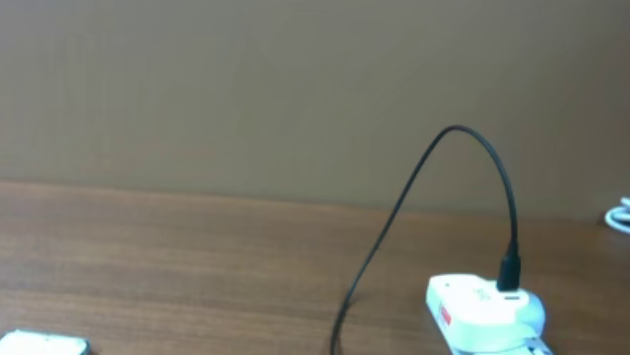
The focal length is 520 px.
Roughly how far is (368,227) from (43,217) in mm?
368

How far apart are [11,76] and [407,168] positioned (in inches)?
19.40

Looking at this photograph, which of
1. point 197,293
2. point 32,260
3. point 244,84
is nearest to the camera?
point 197,293

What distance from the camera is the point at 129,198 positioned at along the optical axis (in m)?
0.631

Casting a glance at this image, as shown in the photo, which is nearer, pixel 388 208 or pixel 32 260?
pixel 32 260

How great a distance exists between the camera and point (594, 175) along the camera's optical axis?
618mm

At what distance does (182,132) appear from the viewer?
0.636 m

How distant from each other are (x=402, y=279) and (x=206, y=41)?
34.2 centimetres

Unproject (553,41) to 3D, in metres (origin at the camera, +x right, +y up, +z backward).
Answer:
(0.258, 0.146, -0.567)

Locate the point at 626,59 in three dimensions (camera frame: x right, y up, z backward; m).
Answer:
(0.339, 0.128, -0.567)

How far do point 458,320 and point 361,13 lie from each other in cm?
35.6

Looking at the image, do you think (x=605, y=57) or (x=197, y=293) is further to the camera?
(x=605, y=57)

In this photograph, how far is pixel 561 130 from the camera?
1.971 ft

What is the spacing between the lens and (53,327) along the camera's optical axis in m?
0.395

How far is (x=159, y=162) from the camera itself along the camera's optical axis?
653mm

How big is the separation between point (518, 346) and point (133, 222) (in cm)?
41.5

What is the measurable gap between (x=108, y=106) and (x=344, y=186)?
0.304 meters

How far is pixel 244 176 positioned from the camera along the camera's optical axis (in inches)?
25.67

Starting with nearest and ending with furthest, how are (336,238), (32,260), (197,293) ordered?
(197,293) < (32,260) < (336,238)

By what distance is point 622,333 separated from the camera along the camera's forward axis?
42.5 centimetres

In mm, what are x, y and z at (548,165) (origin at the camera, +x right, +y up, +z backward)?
(280, 14, -617)

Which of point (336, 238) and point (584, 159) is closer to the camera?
point (336, 238)

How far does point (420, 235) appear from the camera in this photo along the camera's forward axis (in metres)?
0.582
